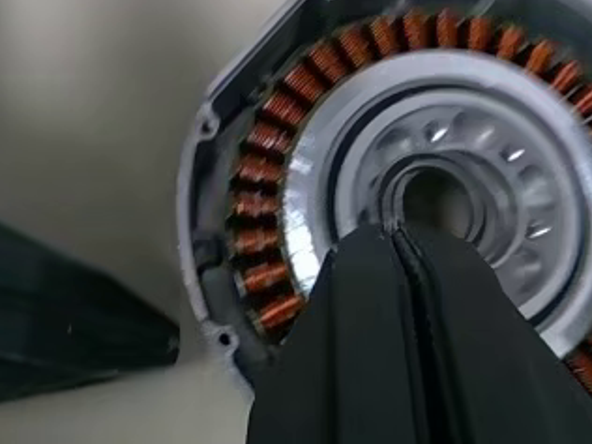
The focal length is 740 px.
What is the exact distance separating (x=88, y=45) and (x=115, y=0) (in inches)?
0.46

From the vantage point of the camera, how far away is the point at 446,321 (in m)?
0.07

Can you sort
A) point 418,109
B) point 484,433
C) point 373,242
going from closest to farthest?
1. point 484,433
2. point 373,242
3. point 418,109

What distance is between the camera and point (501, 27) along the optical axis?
0.389 feet

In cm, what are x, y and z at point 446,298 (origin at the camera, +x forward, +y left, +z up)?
(7.2, -1.4, -0.7)

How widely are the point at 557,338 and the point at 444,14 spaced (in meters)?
0.05

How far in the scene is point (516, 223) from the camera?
0.377 ft

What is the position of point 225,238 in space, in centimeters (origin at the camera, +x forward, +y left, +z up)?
(11.9, 1.1, -0.2)

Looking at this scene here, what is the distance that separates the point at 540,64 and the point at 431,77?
0.064 feet

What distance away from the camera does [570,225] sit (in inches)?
4.52

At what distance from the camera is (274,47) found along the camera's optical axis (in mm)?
118

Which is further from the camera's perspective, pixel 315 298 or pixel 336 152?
pixel 336 152

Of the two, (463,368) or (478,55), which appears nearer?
(463,368)

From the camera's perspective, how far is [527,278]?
0.377ft

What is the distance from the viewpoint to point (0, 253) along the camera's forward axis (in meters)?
0.11

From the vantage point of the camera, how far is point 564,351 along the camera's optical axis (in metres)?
0.11

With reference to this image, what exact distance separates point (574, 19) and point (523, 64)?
0.01 metres

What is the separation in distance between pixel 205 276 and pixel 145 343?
1.4 centimetres

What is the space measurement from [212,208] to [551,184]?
5.4 centimetres

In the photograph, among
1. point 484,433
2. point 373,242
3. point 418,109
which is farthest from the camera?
point 418,109

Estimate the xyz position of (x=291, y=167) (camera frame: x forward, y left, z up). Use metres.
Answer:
(0.114, 0.001, 0.009)

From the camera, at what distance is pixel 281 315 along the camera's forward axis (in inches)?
4.52
